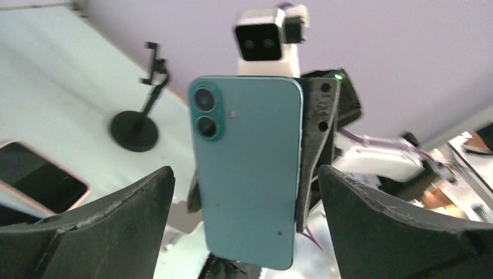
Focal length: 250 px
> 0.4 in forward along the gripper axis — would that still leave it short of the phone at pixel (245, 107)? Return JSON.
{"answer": true}
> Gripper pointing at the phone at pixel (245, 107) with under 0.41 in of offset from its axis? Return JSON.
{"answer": false}
